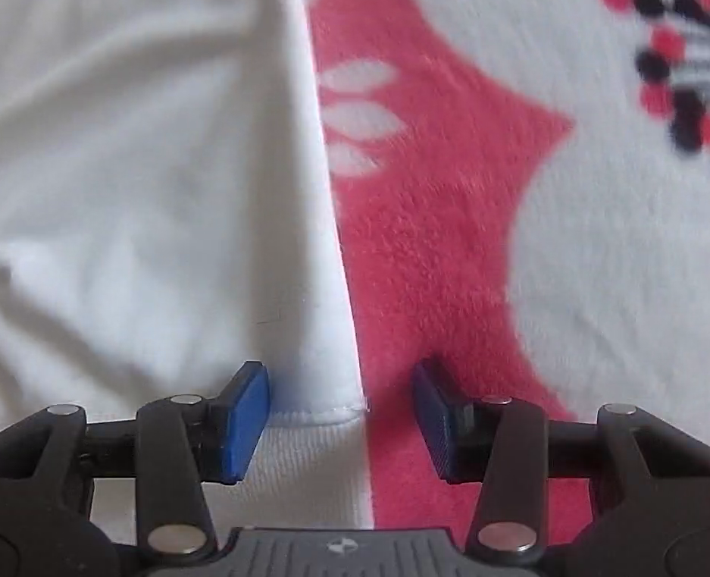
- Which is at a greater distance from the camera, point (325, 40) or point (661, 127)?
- Point (325, 40).
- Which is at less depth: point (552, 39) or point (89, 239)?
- Point (552, 39).
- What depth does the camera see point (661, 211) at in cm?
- 13.8cm.
